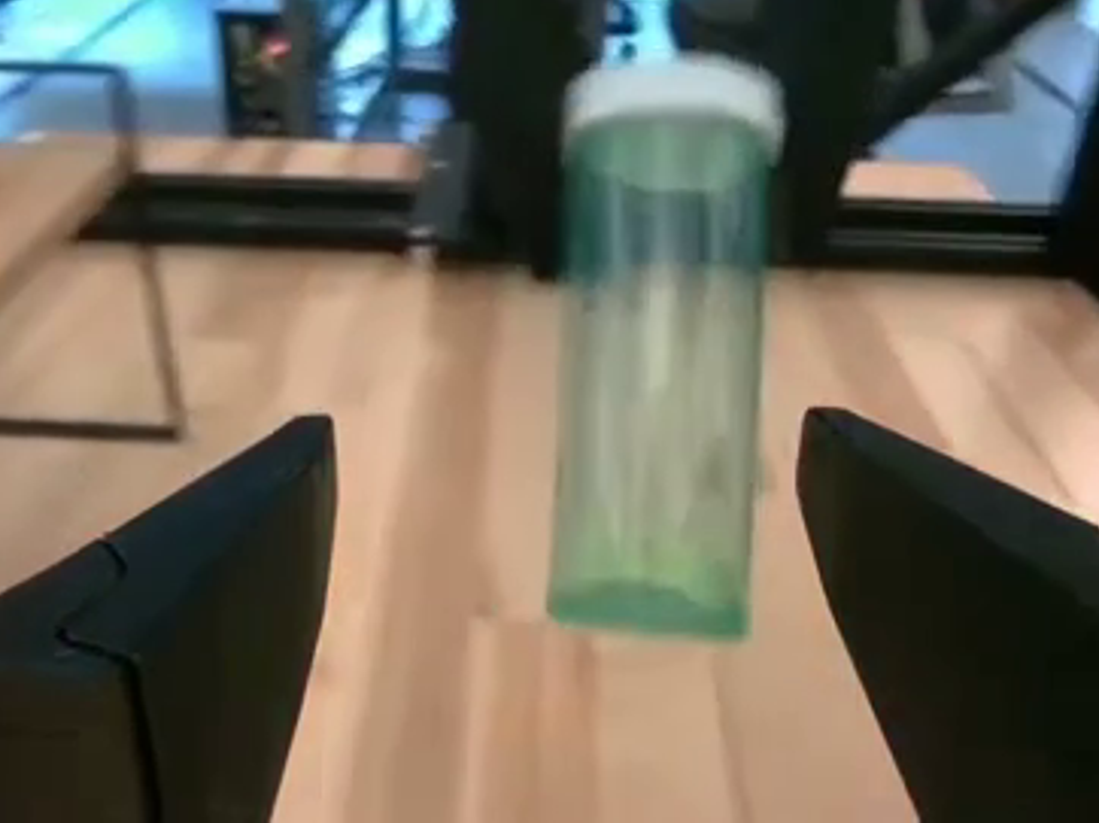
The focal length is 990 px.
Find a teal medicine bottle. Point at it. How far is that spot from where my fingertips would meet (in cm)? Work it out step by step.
Where the fingertips would meet: pixel (568, 457), depth ≈ 11.0 cm
Teal medicine bottle: pixel (666, 350), depth ≈ 10.5 cm
Ahead = object depth - fingertip depth = 10.5 - 11.0 = -0.5 cm
Right of the fingertips ≈ 1.0 cm
Down from the fingertips ≈ -1.2 cm
Straight-line distance = sqrt(ahead^2 + right^2 + down^2) = sqrt((-0.5)^2 + 1.0^2 + (-1.2)^2) = 1.6 cm
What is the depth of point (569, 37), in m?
0.113
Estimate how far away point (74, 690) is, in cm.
5.2
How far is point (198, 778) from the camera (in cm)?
6.8
